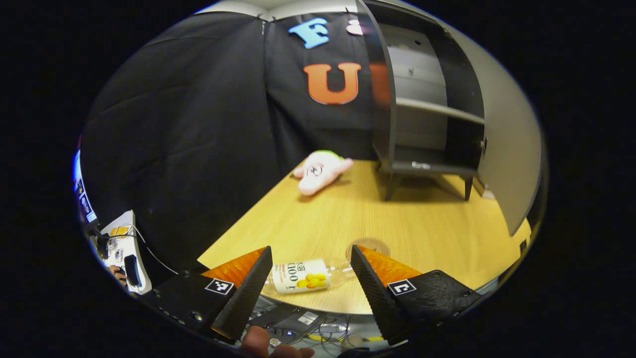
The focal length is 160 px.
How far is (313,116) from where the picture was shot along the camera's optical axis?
0.80 meters

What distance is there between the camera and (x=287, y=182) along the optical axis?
2.040ft

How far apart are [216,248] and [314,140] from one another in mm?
754

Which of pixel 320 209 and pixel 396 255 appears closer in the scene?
pixel 396 255

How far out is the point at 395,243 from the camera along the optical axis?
0.967 ft

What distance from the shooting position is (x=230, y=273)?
0.08 meters

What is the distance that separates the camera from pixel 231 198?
2.522ft

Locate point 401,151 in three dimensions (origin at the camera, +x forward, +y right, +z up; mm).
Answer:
(517, 310, 121)

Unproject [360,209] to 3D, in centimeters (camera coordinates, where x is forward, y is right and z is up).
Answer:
(43.3, 12.3, -9.5)

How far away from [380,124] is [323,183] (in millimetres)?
298

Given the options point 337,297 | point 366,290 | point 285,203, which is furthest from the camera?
point 285,203

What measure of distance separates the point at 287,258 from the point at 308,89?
0.89 metres

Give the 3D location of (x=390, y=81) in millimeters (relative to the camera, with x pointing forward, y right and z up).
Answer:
(279, 178, 275)

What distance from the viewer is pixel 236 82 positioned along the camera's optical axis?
59.7 cm

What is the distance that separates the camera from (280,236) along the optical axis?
34.3 centimetres

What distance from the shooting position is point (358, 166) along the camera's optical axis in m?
0.75

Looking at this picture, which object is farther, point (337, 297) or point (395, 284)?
point (337, 297)

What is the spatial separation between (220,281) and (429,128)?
781 millimetres

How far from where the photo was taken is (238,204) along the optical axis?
0.81m

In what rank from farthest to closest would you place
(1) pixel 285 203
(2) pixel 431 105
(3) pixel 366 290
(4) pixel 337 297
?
1. (1) pixel 285 203
2. (2) pixel 431 105
3. (4) pixel 337 297
4. (3) pixel 366 290

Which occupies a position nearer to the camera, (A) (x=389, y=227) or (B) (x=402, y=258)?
(B) (x=402, y=258)

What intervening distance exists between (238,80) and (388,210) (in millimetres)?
963

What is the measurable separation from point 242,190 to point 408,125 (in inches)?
35.86
